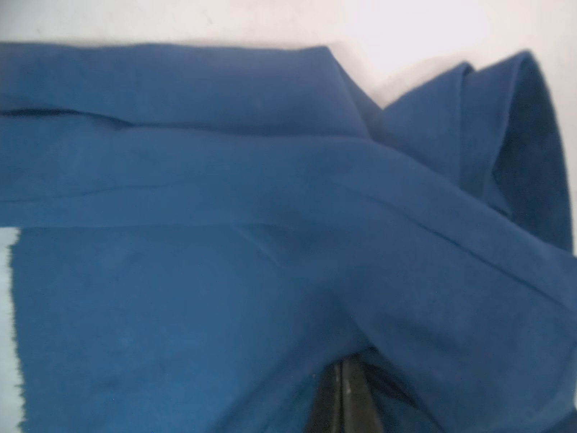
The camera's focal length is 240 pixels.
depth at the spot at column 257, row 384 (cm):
9.5
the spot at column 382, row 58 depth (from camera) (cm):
10.1
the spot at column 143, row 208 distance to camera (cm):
10.2
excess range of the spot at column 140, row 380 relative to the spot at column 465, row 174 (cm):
2.3
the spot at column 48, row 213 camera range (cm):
10.8
